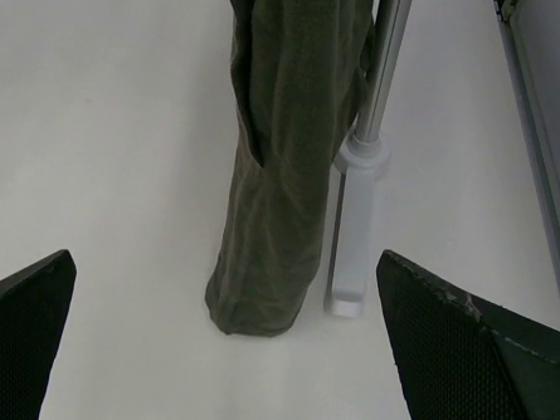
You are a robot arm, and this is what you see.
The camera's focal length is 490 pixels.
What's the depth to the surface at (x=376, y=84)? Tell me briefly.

Around 45 cm.

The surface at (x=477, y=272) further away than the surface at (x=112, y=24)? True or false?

False.

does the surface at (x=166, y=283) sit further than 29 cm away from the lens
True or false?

True.

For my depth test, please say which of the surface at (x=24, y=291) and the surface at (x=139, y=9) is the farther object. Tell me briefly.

Farther: the surface at (x=139, y=9)

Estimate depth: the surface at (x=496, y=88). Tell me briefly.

Maybe 61 cm.

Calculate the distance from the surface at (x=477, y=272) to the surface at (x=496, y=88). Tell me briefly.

~25 cm

